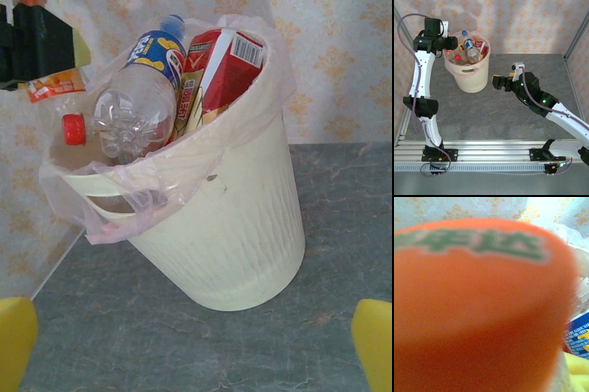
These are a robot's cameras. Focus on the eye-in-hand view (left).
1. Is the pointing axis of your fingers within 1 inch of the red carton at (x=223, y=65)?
no
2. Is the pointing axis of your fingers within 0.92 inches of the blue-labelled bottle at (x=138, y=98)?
no
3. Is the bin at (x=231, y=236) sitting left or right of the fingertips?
I'm going with right.
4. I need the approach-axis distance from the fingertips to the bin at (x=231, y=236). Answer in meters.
0.220 meters more.
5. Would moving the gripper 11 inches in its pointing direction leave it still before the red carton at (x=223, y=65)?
no
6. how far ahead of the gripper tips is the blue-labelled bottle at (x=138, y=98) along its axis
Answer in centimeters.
Still 17.8 centimeters.
